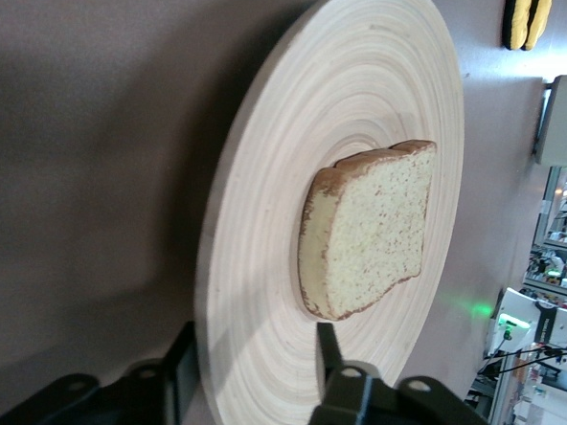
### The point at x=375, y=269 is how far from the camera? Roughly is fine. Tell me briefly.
From the viewpoint of this photo, the point at x=375, y=269 is 27 cm away.

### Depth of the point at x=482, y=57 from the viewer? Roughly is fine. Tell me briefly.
The point at x=482, y=57 appears at a camera distance of 48 cm.

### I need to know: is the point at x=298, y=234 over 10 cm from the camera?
yes

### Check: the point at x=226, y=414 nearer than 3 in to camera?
no

